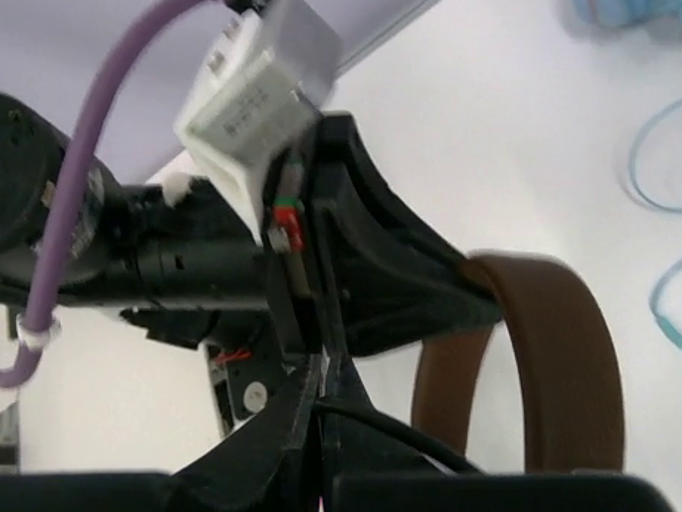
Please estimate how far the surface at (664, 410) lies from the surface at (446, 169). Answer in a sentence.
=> The distance of the surface at (664, 410) from the surface at (446, 169) is about 27.2 centimeters.
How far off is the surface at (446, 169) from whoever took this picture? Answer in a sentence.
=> Looking through the camera, the surface at (446, 169) is about 54.2 centimeters away.
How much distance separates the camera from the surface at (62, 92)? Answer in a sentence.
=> The distance between the lens and the surface at (62, 92) is 67.6 centimeters.
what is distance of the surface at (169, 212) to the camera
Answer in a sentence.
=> In camera coordinates, the surface at (169, 212) has a depth of 25.0 centimeters.
